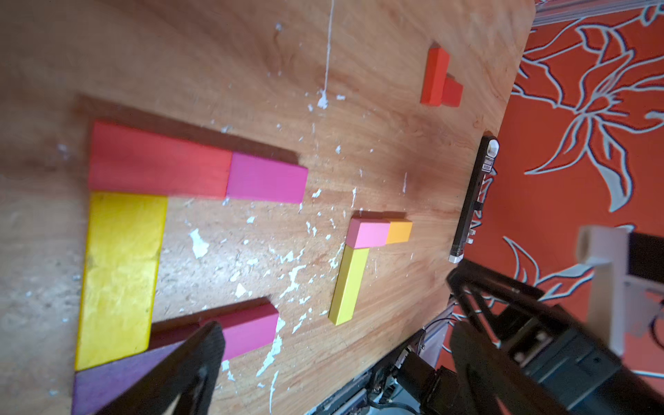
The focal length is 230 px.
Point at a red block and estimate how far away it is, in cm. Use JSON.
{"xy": [139, 162], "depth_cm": 11.4}
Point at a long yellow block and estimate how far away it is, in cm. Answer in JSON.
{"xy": [128, 218], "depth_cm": 11.7}
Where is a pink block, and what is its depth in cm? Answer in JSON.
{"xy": [261, 179], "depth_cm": 15.9}
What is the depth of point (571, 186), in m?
0.530
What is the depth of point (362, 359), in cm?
36.3
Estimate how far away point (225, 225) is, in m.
0.166
